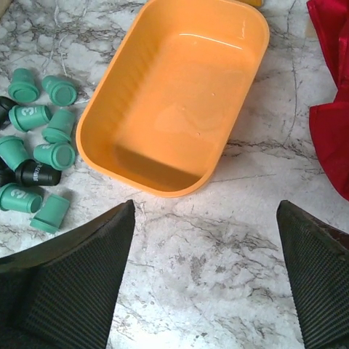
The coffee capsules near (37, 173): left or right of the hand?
left

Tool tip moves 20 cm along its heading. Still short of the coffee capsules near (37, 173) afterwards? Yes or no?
no

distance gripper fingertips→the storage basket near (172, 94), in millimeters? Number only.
268

